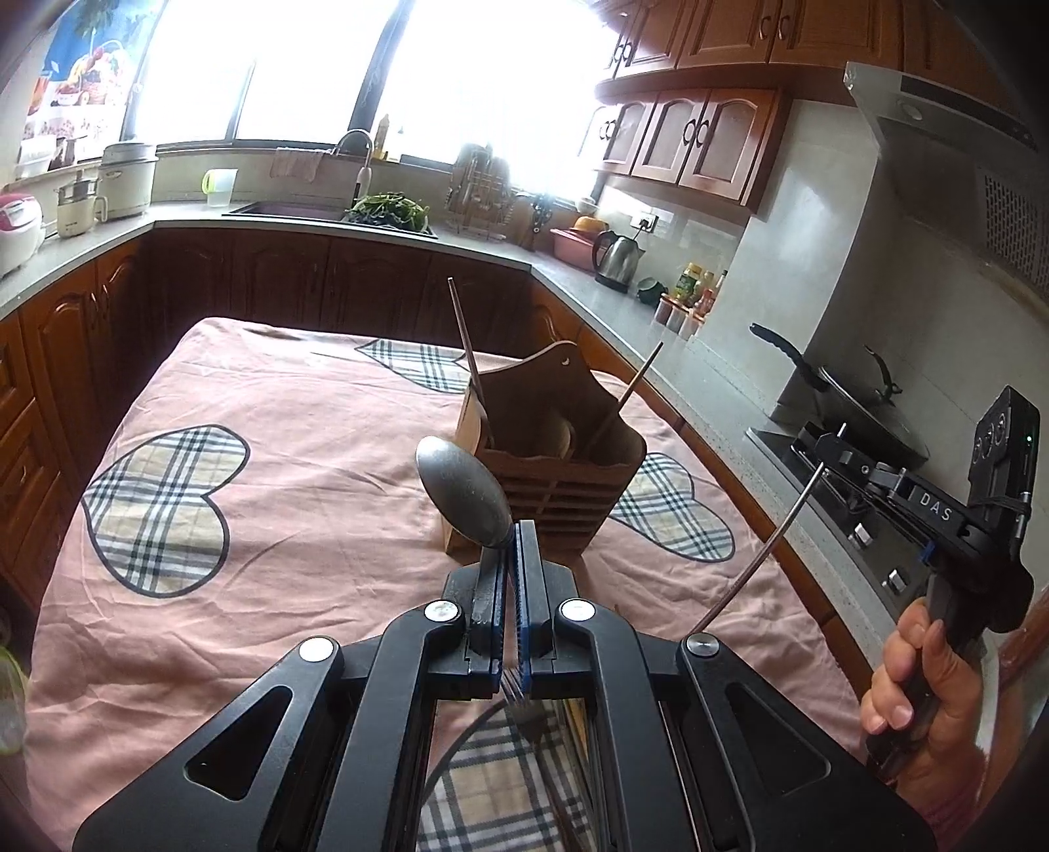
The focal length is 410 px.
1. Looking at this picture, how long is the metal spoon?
1.4 inches
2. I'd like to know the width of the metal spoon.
0.7 inches
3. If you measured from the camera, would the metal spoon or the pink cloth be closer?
the metal spoon
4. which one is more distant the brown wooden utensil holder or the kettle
the kettle
